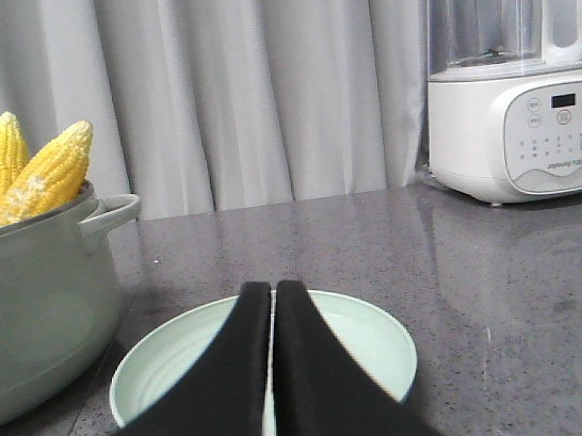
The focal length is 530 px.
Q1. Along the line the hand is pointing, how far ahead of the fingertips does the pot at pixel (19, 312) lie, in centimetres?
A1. ~18.5 cm

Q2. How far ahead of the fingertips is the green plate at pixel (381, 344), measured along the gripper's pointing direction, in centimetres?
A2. ~19.9 cm

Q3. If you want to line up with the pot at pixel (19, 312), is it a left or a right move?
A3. left

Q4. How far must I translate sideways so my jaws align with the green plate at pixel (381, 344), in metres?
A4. 0.079 m to the right

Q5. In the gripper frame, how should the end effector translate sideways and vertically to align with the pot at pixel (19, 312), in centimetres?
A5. 15.4 cm to the left; 11.8 cm down

